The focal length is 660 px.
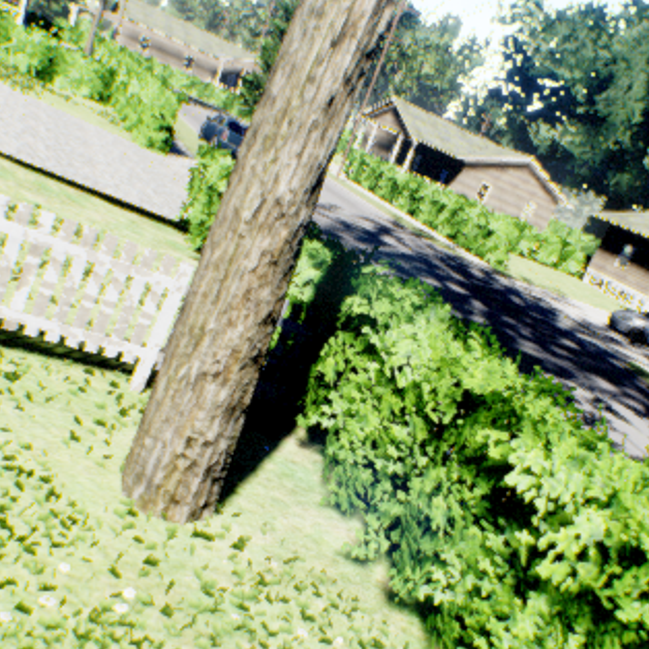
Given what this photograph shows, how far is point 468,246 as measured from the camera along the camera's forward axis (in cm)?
3436

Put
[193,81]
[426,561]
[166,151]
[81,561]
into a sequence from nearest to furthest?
1. [81,561]
2. [426,561]
3. [166,151]
4. [193,81]

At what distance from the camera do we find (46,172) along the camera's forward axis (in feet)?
47.1

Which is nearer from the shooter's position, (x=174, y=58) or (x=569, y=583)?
(x=569, y=583)

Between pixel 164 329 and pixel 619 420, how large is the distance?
1079cm

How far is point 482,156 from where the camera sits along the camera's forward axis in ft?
174

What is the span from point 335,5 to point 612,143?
83.4 meters

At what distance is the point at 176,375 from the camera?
5.10 metres

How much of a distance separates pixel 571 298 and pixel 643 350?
25.6 ft

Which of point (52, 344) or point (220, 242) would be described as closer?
point (220, 242)

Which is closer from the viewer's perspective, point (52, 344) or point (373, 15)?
point (373, 15)

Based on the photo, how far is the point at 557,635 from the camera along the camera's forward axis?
3762mm

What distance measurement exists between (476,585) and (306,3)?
13.4ft

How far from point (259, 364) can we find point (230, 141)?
2606 cm

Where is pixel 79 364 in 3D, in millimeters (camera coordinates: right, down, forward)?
(-2590, 460, 7219)

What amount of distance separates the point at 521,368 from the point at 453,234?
71.5ft

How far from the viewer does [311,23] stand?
176 inches

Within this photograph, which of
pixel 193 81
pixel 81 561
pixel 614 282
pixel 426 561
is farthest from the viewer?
pixel 193 81

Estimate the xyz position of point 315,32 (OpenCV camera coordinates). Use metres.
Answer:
(-0.04, -1.87, 4.47)

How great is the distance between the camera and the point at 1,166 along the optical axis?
1307 cm

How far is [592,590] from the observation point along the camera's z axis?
3689mm

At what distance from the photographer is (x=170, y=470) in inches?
205

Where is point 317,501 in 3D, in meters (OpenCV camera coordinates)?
(-0.06, 1.77, 6.44)
